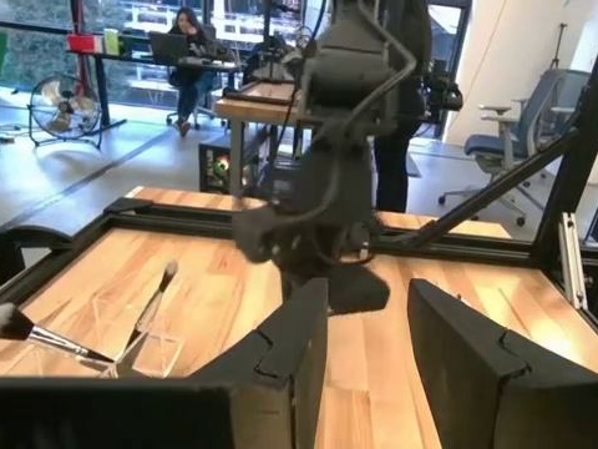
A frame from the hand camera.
point <96, 124> vs point <371, 48> nearer	Point <371, 48>
estimated depth of point <492, 119>	2.79 metres
point <371, 48> to point <492, 119> straight line	2.84 metres
measured distance point <96, 124> to point <350, 403>	4.17 metres
point <533, 69>–point <558, 324> distance	3.84 metres
